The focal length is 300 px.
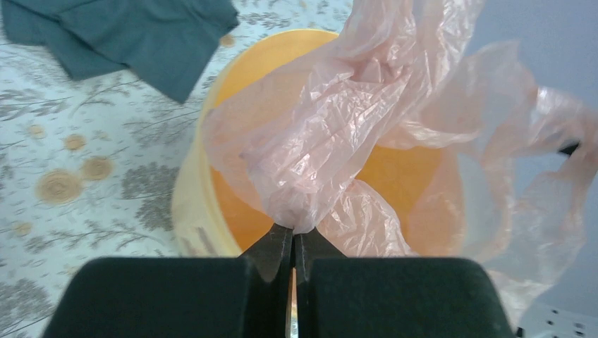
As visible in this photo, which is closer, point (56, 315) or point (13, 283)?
point (56, 315)

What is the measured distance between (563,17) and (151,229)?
0.780 meters

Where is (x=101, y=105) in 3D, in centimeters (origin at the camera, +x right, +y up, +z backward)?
(-24.8, 8.4, -37.6)

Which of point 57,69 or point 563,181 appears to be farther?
point 57,69

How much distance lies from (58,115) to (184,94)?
14.9 cm

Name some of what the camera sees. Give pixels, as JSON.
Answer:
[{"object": "bin", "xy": [189, 211]}, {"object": "bag", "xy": [318, 126]}]

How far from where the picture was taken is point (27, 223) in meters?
0.311

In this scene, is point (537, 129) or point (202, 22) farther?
point (202, 22)

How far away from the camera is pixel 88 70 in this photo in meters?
0.372

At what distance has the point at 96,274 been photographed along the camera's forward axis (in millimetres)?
33

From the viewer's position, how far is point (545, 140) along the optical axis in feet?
0.685

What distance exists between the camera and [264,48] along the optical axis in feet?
0.718

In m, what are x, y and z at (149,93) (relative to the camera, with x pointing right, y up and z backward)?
(-0.205, 0.108, -0.410)

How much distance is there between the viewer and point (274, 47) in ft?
0.744

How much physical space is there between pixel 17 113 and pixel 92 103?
0.071m

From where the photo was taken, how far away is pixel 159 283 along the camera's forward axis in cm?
3.2

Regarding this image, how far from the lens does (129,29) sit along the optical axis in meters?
0.400

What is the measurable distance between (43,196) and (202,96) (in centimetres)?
22.9
